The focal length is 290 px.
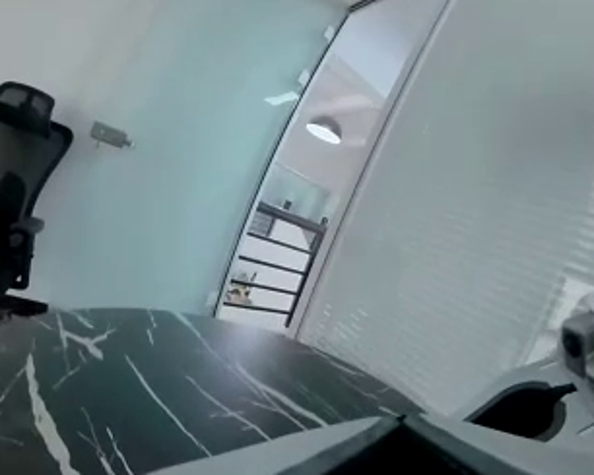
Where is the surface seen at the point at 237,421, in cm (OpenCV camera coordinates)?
(-9.4, 24.3, 36.8)

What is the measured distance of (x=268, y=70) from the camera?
64.39 inches

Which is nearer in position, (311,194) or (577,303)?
(577,303)

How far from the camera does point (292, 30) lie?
1.613 m

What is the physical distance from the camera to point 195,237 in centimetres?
171.0

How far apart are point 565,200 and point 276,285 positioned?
2038 millimetres

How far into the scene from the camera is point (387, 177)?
2.850 feet

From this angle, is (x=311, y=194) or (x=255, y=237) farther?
(x=311, y=194)

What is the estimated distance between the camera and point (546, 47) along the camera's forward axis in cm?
53.5

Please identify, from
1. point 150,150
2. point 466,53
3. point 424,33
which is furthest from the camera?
point 150,150

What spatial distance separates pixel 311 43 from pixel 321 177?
3.150ft

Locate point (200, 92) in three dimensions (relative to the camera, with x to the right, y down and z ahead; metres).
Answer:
(-0.516, -0.736, 1.522)

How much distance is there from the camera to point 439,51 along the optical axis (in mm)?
859

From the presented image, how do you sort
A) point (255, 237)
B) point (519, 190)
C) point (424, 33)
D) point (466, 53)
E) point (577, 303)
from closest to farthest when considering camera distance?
point (577, 303) < point (519, 190) < point (466, 53) < point (424, 33) < point (255, 237)

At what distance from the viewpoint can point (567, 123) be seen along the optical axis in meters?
0.452

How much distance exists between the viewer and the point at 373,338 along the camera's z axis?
2.407 ft

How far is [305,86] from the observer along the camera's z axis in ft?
5.755

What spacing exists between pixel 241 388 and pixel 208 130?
4.729 feet

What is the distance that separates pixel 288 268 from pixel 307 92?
4.029ft

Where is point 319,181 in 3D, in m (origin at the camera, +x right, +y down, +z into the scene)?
(0.163, -0.440, 2.330)

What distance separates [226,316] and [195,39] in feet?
5.568

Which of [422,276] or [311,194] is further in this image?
[311,194]

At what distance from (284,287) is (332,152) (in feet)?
3.695
